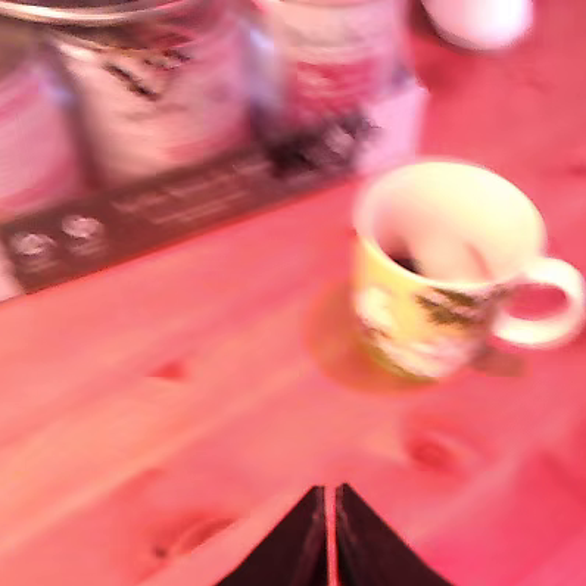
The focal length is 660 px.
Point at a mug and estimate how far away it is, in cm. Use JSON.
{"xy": [449, 236], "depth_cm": 35.2}
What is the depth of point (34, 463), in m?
0.313
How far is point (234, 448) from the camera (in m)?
0.321
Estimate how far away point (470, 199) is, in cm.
33.3
